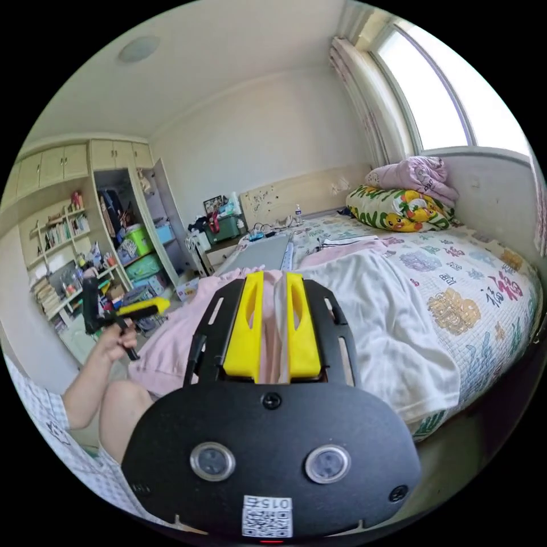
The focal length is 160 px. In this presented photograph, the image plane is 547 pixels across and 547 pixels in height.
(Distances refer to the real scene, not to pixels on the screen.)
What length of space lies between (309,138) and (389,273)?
9.387 feet

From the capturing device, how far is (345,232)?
1.36 meters

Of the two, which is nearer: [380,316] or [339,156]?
[380,316]

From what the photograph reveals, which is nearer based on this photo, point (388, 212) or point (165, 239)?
point (388, 212)

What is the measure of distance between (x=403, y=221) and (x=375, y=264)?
1032 mm

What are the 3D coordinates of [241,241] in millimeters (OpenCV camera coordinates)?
(-509, -529, 2256)

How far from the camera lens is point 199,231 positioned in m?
2.46

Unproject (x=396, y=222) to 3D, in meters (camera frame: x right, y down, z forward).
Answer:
(0.926, -0.435, 1.009)

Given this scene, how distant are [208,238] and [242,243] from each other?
0.82 metres

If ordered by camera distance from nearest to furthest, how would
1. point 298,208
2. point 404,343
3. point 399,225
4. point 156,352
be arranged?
point 404,343, point 156,352, point 399,225, point 298,208

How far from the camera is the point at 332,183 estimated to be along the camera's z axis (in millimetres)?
2330

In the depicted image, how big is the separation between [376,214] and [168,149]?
3.74m

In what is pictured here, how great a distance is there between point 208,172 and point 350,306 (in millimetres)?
3182

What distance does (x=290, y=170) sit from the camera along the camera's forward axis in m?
2.34

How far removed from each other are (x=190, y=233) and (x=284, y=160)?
78.18 inches

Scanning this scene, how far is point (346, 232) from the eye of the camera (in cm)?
138.5

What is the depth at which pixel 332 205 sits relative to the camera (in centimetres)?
247.6

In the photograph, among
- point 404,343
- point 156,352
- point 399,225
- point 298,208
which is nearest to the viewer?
point 404,343

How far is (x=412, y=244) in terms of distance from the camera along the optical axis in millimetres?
818

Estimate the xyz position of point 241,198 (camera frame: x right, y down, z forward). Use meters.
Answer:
(-0.602, -1.381, 2.566)

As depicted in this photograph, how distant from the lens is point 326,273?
45.3 cm

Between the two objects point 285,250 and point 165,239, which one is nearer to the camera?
point 285,250

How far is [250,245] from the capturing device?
191.3 cm
